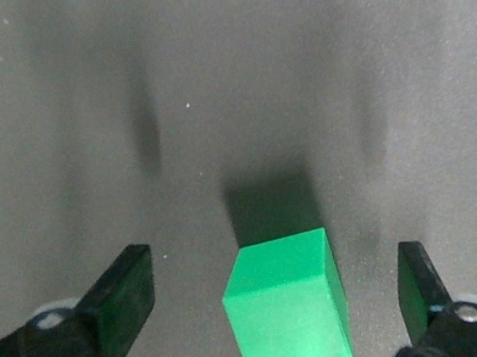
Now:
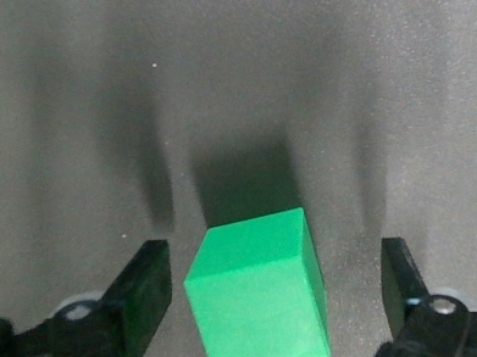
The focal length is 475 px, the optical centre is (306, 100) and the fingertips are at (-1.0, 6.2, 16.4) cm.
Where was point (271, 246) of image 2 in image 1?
[298, 265]
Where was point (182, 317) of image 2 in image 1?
[219, 329]
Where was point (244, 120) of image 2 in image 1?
[264, 138]
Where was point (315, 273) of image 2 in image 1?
[337, 287]
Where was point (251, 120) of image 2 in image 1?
[270, 137]
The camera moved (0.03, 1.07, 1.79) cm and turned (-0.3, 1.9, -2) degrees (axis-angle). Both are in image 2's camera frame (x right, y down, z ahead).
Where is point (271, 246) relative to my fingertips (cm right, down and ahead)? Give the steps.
In image 1: (298, 265)
Lens distortion: small
Corrected for the turn = (298, 265) rotated by (0.3, -1.9, 2) degrees = (277, 262)
Disparity in y = 262 − 246 = 16 px
Pixels from centre = 262 − 100 = 162 px
Depth = (focal length × move down − pixels from centre × move ahead) ÷ disparity = (475 × 1.07 − 162 × 1.79) ÷ 16 = (508.25 − 289.98) ÷ 16 = 218.27 ÷ 16 = 13.6 cm
Right of the camera = (x − centre x) × depth ÷ focal length = (271 − 306) × 13.6 ÷ 475 = -1.0 cm
Down from the camera = (y − centre y) × depth ÷ focal length = (246 − 100) × 13.6 ÷ 475 = 4.2 cm
From the fingertips = (right, down, depth) − fingertips = (-1.0, 4.2, 13.6) − (-1.0, 6.2, 16.4) = (0.0, -2.0, -2.8) cm
Between the fingers? no
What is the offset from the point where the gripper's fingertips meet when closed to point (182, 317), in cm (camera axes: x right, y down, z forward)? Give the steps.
In image 1: (219, 329)
Lens distortion: small
Corrected for the turn = (219, 329) rotated by (0.3, -1.9, 2) degrees = (195, 324)
Disparity in x = 195 − 182 = 13 px
Pixels from centre = 195 − 306 = -111 px
Depth = (focal length × move right − pixels from centre × move ahead) ÷ disparity = (475 × 0.03 − (-111) × 1.79) ÷ 13 = (14.25 − (-198.69)) ÷ 13 = 212.94 ÷ 13 = 16.4 cm
Right of the camera = (x − centre x) × depth ÷ focal length = (182 − 306) × 16.4 ÷ 475 = -4.3 cm
Down from the camera = (y − centre y) × depth ÷ focal length = (317 − 100) × 16.4 ÷ 475 = 7.5 cm
From the fingertips = (right, down, depth) − fingertips = (-4.3, 7.5, 16.4) − (-1.0, 6.2, 16.4) = (-3.3, 1.3, 0.0) cm
Between the fingers? maybe
